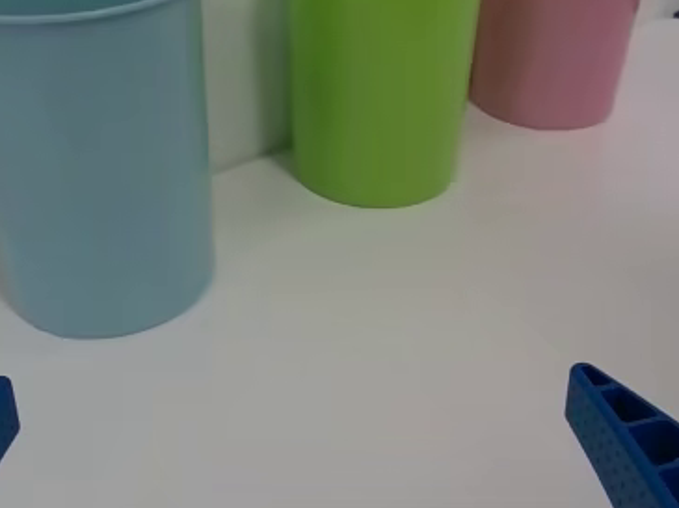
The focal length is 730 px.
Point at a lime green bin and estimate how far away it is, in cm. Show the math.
Location: (380, 23)
Opposite edges: (292, 53), (471, 53)
Size in pixels = 471 - 292 = 179 px
Physical size ≈ 14.4 cm
Depth = focal length × physical size / size in pixels = 730 × 14.4 / 179 = 58.7 cm
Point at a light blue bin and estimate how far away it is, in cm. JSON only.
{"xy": [82, 110], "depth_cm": 39.8}
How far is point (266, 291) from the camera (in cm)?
53.1
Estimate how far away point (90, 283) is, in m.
0.46
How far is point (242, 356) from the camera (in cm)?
47.6
